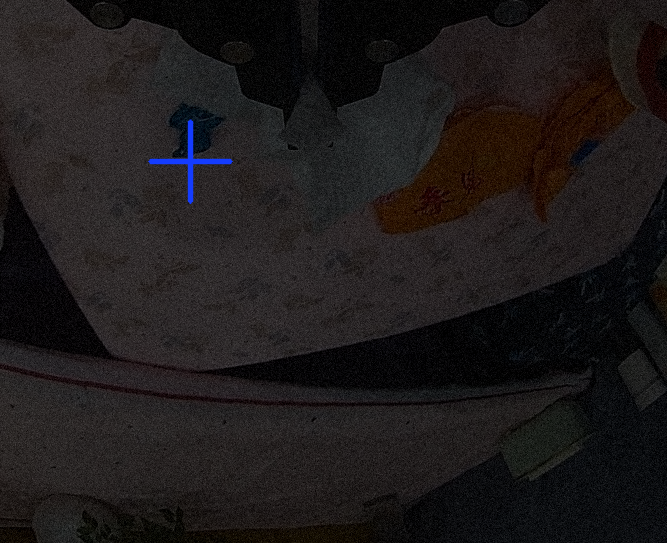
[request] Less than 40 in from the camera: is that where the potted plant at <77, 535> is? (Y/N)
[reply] Y.
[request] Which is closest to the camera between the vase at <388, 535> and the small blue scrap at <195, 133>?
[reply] The small blue scrap.
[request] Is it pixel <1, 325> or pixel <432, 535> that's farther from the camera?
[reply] Pixel <432, 535>.
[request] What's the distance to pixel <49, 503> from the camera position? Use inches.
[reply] 19.2 in.
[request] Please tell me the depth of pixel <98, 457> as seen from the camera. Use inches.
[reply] 16.5 in.
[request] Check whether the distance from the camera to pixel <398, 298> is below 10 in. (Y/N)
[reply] N.
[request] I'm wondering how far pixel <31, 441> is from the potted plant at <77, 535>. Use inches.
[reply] 9.6 in.
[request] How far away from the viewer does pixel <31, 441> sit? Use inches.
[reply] 14.3 in.
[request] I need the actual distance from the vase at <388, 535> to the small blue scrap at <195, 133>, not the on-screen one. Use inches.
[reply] 42.1 in.
